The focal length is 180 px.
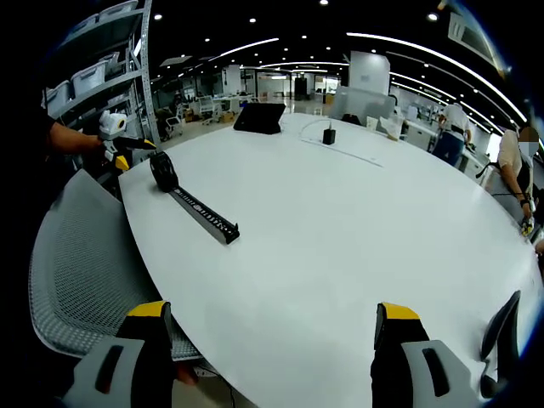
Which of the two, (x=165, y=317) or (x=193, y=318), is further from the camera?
(x=193, y=318)

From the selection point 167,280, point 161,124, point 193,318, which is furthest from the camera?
point 161,124

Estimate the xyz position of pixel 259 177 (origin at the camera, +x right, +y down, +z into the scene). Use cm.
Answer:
(-3.0, -8.2, 38.1)

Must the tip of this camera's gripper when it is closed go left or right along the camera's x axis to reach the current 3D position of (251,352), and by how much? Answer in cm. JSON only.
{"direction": "left", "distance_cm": 2.6}

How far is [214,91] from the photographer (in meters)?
4.448

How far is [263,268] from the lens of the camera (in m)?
0.219

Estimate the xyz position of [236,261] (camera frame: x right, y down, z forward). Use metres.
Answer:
(-0.048, 0.061, 0.227)

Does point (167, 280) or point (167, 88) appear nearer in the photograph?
point (167, 280)

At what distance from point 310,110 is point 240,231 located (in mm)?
4834

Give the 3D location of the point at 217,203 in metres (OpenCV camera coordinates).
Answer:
(-0.103, -0.021, 0.316)

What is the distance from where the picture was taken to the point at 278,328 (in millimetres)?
161

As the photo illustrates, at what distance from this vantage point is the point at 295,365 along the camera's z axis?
12.8 cm

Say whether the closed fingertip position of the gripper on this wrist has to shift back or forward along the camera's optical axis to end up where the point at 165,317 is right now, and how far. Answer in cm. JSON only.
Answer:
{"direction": "back", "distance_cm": 4.4}

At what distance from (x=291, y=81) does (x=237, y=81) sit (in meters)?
1.713

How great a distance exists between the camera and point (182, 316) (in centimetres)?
16.3

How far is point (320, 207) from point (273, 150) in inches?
10.78

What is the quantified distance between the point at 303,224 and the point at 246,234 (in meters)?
0.088

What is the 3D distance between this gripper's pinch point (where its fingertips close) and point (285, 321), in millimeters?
66

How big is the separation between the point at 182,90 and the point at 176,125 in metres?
1.956

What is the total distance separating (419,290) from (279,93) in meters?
6.005

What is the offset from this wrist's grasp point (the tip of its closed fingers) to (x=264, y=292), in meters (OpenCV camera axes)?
(-0.014, 0.028, 0.068)

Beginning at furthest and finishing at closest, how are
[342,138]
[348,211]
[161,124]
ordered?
[161,124], [342,138], [348,211]

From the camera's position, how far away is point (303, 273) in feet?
0.696

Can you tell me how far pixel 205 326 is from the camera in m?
0.158

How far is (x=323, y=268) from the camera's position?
0.710ft

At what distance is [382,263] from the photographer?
21.5 centimetres

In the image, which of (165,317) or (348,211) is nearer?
(165,317)
